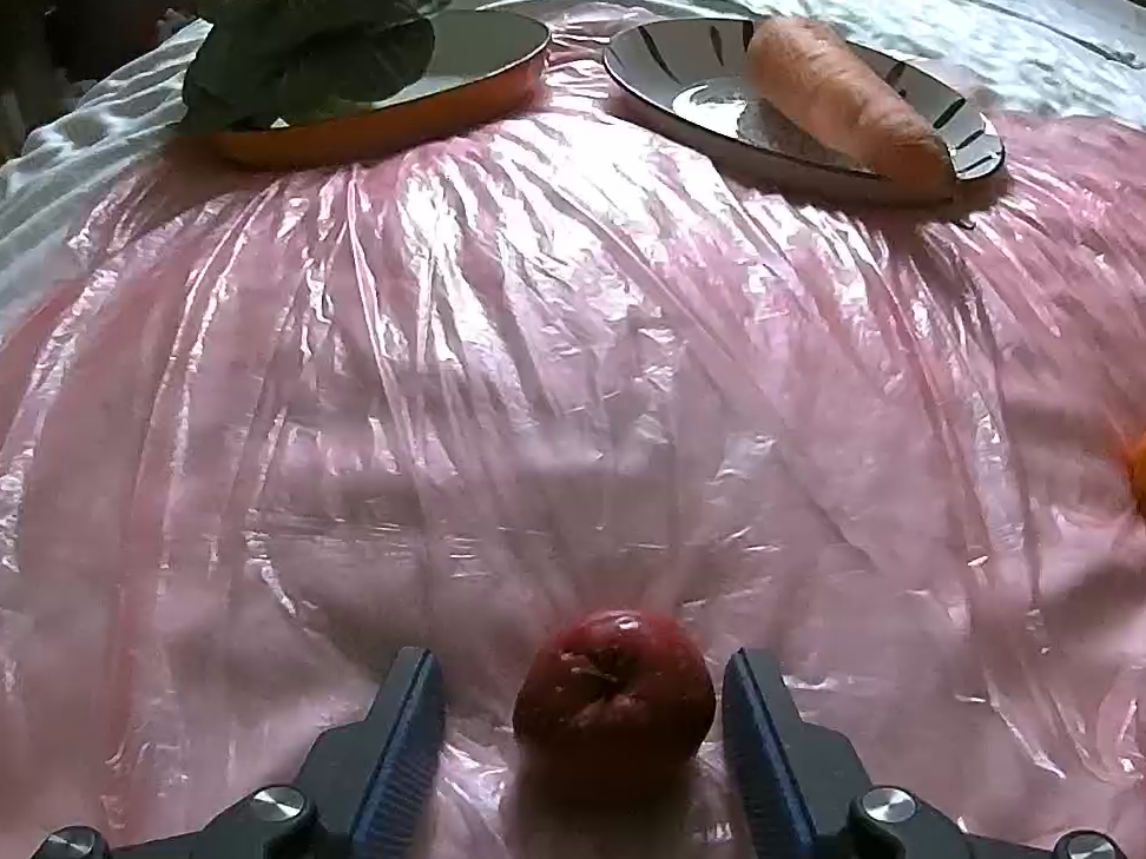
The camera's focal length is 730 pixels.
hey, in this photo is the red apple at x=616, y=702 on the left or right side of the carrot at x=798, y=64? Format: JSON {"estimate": "left"}
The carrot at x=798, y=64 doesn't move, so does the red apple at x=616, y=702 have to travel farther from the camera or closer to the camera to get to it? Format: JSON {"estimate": "farther"}
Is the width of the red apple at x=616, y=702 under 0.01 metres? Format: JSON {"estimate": false}
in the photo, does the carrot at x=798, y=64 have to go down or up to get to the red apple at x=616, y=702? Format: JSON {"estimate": "down"}
